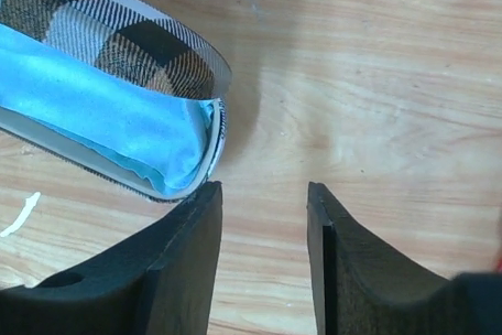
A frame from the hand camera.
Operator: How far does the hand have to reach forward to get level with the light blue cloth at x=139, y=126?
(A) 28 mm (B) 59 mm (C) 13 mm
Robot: B
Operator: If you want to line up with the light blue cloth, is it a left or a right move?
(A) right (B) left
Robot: B
